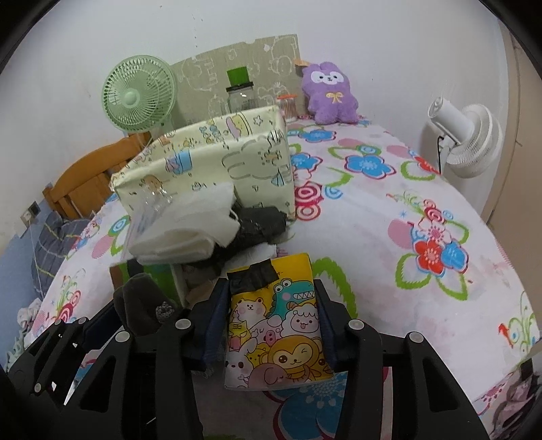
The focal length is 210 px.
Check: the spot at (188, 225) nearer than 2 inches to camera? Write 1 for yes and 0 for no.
0
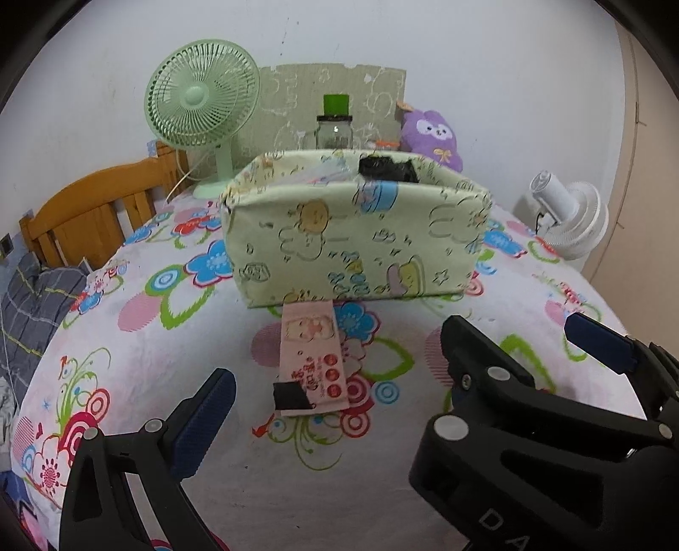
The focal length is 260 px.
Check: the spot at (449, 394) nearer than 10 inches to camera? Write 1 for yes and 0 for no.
1
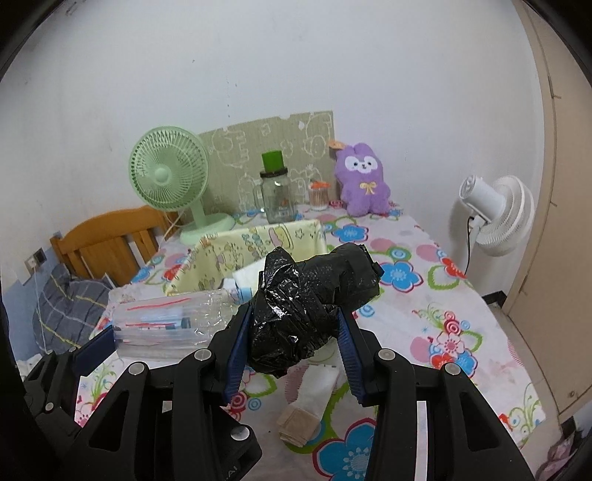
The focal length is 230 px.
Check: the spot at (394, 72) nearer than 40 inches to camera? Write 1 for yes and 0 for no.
1
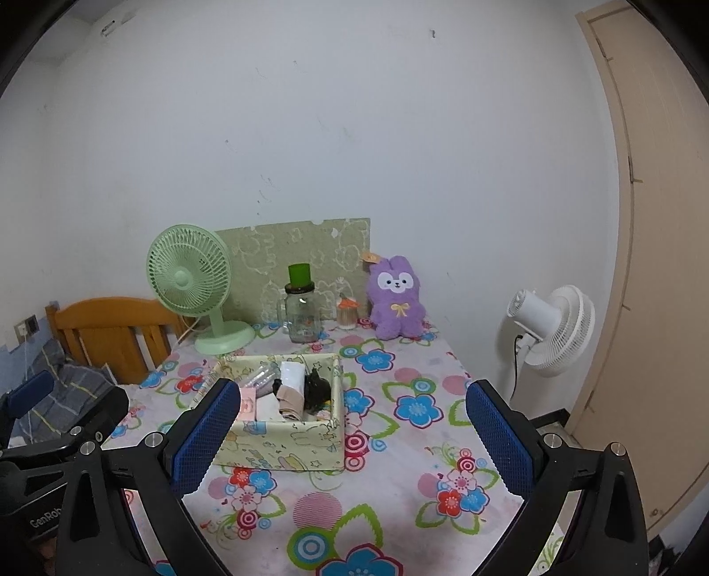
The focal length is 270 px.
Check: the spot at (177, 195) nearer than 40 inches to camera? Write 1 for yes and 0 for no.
1
